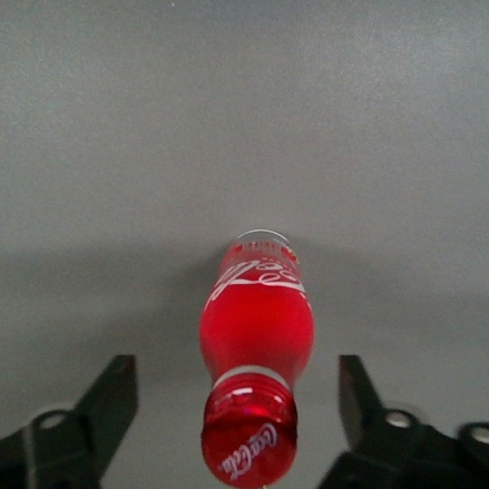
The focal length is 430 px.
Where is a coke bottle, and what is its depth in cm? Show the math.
Pixel: (257, 319)
Endpoints: (204, 358), (307, 358)
Apparent span = 307 − 204 = 103 px
Actual span ≈ 3.9 cm
Distance = focal length × actual span / apparent span = 430 × 3.9 / 103 = 16.3 cm
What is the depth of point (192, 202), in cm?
28.2
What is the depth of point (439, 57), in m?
0.27
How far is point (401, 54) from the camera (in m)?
0.27
